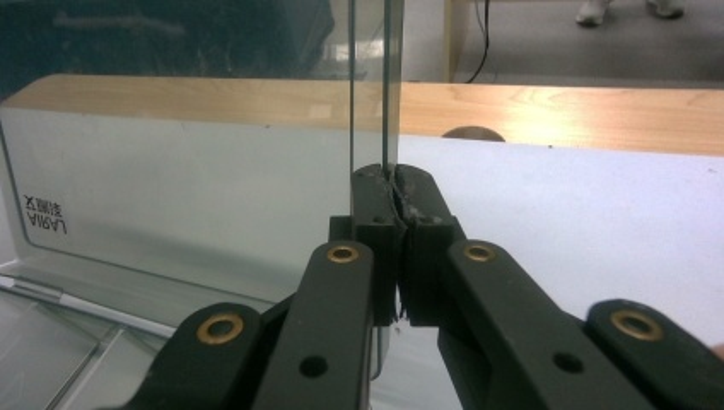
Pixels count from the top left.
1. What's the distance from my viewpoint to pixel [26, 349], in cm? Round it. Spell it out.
fifteen centimetres
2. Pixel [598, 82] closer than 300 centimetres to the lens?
yes
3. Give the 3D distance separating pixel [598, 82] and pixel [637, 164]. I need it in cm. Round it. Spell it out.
one hundred forty-eight centimetres
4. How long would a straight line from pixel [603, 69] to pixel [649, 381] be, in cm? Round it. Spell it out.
one hundred seventy-eight centimetres
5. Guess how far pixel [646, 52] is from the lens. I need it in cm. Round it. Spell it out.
one hundred fifty centimetres
